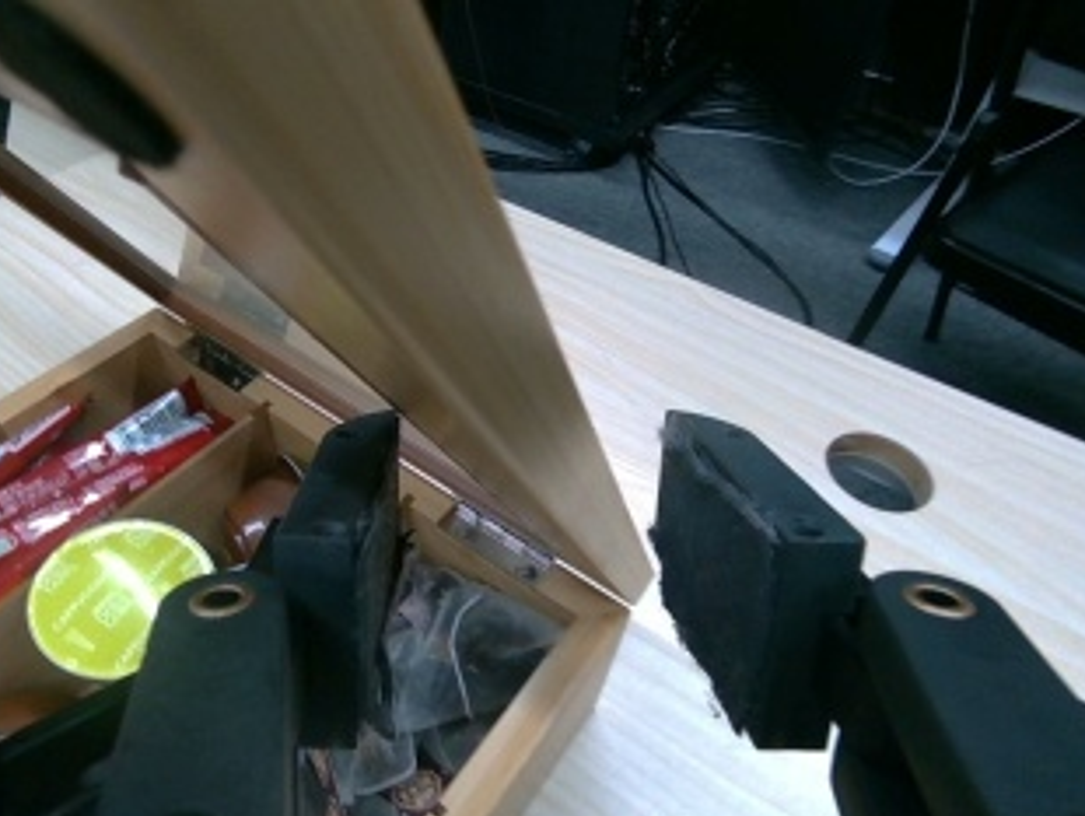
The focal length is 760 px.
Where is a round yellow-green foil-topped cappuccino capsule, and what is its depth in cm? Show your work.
Pixel: (106, 576)
Endpoints: (57, 660), (160, 523)
Apparent span = √((160 - 57)² + (660 - 523)²) = 171 px
Physical span ≈ 5.0 cm
Distance from the camera = focal length · physical span / apparent span = 760 · 5.0 / 171 = 22.2 cm
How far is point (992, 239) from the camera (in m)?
0.899
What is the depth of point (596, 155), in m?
1.763
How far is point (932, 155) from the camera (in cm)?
175.2
